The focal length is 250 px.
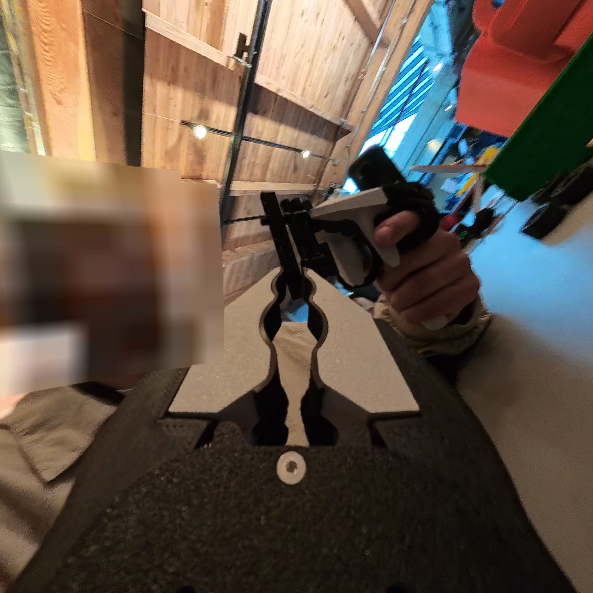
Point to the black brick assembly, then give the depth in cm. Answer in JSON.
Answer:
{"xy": [285, 244], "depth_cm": 15.0}

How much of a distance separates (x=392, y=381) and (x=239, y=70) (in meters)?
3.330

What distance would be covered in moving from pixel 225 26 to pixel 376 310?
336.1cm

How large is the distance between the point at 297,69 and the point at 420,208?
429.1cm

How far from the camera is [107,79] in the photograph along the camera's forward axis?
151.1 centimetres

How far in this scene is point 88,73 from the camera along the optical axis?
1.444 metres

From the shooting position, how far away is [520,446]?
5.70 inches

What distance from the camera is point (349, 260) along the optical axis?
0.206m

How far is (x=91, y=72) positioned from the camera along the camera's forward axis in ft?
4.745

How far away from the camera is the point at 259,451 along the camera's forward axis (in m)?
0.052

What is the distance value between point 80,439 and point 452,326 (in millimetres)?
421

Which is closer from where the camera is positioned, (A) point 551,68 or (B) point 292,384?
(B) point 292,384

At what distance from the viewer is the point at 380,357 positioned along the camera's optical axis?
0.079 m

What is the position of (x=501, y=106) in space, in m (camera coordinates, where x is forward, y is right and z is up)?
(0.638, 0.526, 0.487)

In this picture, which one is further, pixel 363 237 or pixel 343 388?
pixel 363 237

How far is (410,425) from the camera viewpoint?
0.200 feet

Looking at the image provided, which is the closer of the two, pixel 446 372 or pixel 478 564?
pixel 478 564

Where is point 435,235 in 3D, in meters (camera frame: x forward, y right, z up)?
(0.202, 0.113, 0.049)
